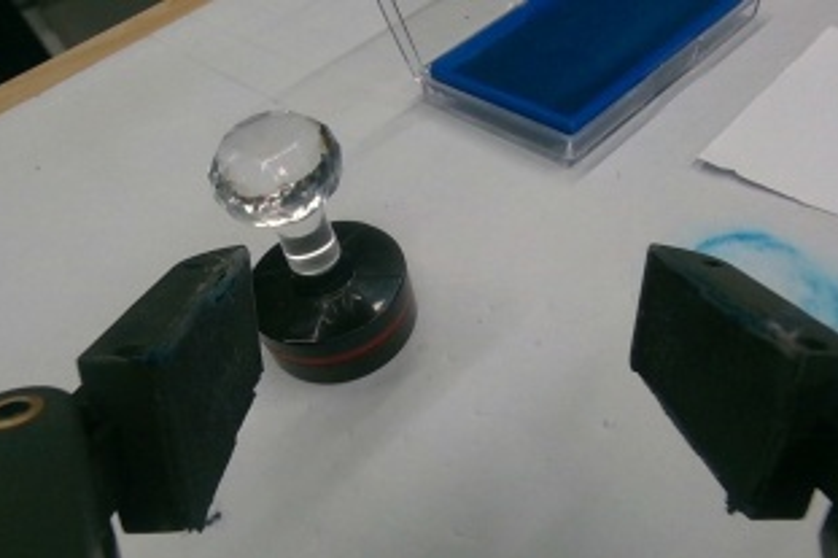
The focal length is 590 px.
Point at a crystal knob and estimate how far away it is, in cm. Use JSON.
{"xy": [276, 165], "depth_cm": 14.5}
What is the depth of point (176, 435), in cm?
7.5
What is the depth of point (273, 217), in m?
0.148
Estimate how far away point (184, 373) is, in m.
0.078
